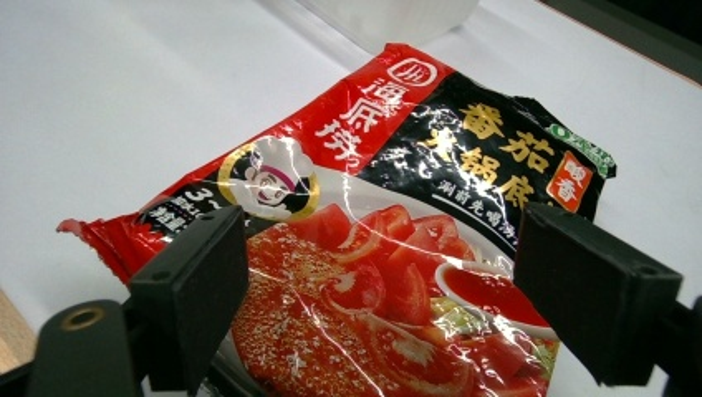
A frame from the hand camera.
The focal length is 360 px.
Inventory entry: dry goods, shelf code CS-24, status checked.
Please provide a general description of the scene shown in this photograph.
A glossy red and black food packet with Chinese lettering and a picture of tomatoes in a red soup lies on a white surface. Two black gripper jaws extend into the lower part of the view, one on each side. Part of a pale container is visible at the top edge.
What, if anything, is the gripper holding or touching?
The jaws are apart on either side of a food packet, and no firm grip on it is evident.
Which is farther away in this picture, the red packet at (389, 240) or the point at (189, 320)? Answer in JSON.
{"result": "red packet at (389, 240)"}
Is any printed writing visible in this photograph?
Yes, it is.
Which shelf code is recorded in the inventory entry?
CS-24
